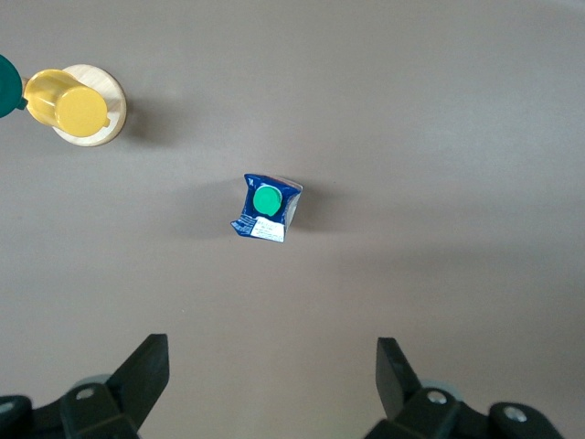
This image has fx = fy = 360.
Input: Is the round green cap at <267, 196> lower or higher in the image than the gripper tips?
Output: The round green cap at <267, 196> is higher in the image.
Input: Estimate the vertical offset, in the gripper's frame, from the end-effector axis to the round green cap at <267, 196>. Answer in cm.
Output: The gripper should go 7.2 centimetres up.
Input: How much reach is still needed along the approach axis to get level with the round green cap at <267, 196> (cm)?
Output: 25.1 centimetres ahead.
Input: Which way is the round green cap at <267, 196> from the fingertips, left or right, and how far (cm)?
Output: Best guess: 2.2 centimetres to the left.
